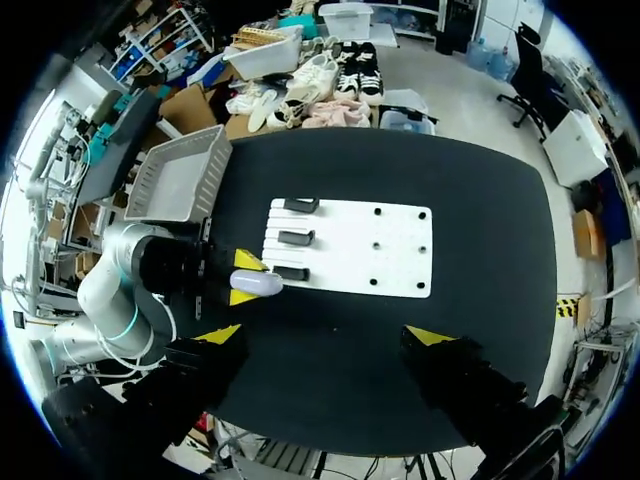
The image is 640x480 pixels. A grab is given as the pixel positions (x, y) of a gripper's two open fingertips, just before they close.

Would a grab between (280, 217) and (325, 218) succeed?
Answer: No

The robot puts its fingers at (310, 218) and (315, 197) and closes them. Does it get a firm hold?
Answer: Yes

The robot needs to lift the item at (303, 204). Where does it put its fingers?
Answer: [[301, 218], [305, 197]]

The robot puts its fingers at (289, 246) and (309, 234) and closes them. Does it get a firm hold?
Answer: No

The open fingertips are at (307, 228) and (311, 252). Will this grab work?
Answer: Yes

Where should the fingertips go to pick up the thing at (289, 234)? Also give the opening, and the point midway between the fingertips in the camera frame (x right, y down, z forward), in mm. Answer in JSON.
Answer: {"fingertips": [[298, 251], [300, 228]], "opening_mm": 41, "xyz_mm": [-43, -19, 362]}

